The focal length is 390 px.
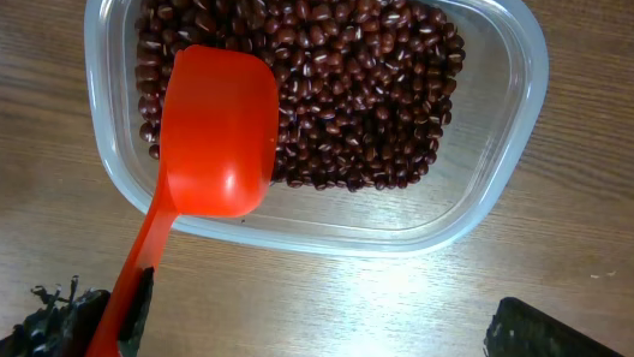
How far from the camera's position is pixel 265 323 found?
0.31 m

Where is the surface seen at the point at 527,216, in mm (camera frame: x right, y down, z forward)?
(139, 25, 259)

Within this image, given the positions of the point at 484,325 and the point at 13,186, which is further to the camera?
the point at 484,325

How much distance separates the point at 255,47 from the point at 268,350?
0.26 metres

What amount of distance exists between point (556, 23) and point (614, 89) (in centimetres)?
5.5

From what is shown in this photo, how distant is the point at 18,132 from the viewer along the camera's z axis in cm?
22.1

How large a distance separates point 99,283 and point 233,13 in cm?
23.6

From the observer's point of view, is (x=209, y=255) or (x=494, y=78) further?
(x=209, y=255)

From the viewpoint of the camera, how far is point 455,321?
1.018 ft

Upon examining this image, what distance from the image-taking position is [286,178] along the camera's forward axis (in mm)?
190

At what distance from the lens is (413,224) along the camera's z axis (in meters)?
0.26

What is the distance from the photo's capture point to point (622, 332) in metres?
0.32

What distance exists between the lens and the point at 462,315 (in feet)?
1.00

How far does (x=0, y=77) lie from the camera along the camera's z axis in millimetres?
205

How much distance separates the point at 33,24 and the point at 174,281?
183 mm

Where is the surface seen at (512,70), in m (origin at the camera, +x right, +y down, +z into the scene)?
(0.070, -0.039, 0.140)

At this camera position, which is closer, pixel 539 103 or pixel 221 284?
pixel 539 103

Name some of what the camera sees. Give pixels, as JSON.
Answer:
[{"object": "clear tub", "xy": [504, 136]}, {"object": "orange-red scoop", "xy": [216, 136]}]
